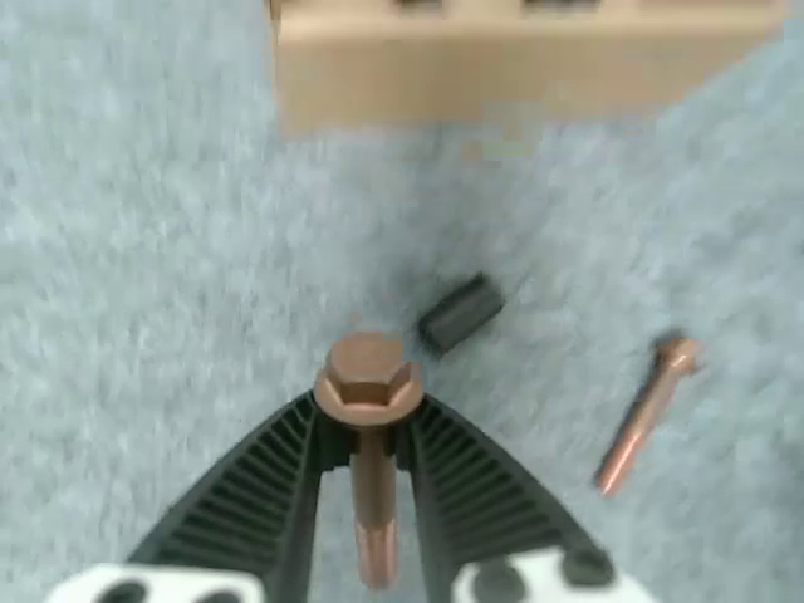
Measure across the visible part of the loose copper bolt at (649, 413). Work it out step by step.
Physical size ≈ 7.6 cm
Opposite edges: (611, 494), (686, 337)
Size in the image = √((686 − 611)² + (494 − 337)²) = 174 px
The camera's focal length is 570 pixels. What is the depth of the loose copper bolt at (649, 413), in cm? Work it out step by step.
Depth = focal length × physical size / size in the image = 570 × 7.6 / 174 = 24.9 cm
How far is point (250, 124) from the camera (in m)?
0.24
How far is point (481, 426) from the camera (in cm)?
24.0
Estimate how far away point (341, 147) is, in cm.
24.6
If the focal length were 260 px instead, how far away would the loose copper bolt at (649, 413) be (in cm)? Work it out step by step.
Depth = focal length × physical size / size in the image = 260 × 7.6 / 174 = 11.4 cm
